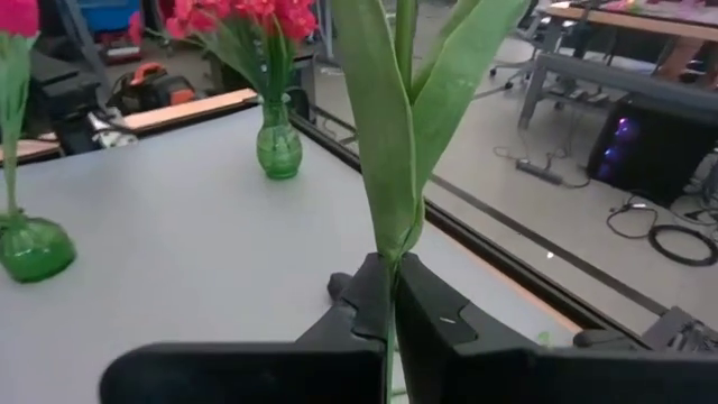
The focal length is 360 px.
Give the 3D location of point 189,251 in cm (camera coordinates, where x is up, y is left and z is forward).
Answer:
(-6.3, 22.5, 47.0)

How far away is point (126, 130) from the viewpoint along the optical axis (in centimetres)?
66.3

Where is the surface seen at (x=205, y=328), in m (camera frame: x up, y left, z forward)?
(-0.133, 0.166, 0.385)

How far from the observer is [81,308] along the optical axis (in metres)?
0.399

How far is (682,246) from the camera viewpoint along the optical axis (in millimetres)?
1688

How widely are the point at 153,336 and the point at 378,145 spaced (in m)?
0.389

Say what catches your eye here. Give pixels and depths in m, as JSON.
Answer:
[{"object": "green-stemmed flower", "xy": [395, 134], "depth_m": 0.095}]

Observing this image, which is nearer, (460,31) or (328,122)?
(460,31)

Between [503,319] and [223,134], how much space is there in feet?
1.958

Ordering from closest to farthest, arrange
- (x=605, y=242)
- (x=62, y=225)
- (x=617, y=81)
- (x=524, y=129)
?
(x=62, y=225), (x=605, y=242), (x=617, y=81), (x=524, y=129)

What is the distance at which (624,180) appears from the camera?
79.57 inches

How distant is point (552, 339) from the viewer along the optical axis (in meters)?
0.380

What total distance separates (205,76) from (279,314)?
296.8 cm

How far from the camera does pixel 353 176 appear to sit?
0.615 m

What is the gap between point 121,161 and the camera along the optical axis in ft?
2.061

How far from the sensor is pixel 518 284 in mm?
440

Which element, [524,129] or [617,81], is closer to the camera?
[617,81]

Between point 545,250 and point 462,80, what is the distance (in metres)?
1.778
